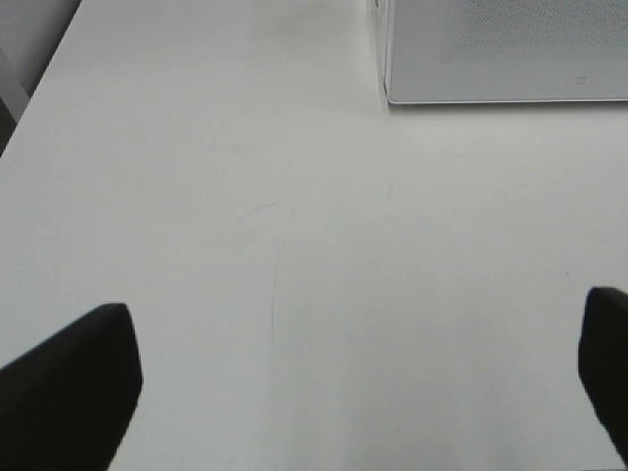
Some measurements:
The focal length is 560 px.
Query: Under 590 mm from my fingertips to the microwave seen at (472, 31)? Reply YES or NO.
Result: YES
